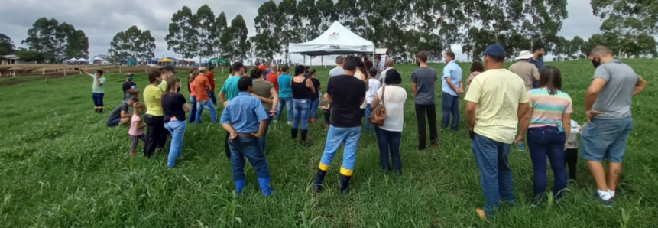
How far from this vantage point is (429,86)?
507cm

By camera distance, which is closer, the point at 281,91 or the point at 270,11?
the point at 281,91

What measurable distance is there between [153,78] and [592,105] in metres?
5.72

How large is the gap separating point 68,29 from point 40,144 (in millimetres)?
90809

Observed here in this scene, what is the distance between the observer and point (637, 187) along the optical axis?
3.40 m

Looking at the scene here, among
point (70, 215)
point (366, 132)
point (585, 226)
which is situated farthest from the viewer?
point (366, 132)

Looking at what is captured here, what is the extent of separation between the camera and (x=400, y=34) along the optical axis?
46.2 m

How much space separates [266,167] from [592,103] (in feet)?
10.9

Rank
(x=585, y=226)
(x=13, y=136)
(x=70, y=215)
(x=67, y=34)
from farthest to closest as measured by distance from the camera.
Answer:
(x=67, y=34), (x=13, y=136), (x=70, y=215), (x=585, y=226)

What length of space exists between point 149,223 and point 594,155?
441cm

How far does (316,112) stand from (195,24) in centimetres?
5140

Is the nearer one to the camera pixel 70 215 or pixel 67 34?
pixel 70 215

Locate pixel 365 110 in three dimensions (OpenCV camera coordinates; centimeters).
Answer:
(69, -6, 634)

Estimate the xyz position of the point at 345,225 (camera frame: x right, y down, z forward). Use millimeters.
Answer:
(167, 1107, 3348)

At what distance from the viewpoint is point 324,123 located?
24.1ft

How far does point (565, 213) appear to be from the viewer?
10.1ft

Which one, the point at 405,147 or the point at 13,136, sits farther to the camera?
the point at 13,136

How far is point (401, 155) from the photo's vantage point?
16.0 feet

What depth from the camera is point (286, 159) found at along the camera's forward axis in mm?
5188

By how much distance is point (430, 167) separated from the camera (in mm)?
4523

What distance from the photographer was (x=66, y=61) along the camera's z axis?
69562mm

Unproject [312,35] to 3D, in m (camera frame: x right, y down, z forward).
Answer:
(-2.56, -11.92, 51.16)

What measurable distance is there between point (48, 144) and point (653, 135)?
33.5ft
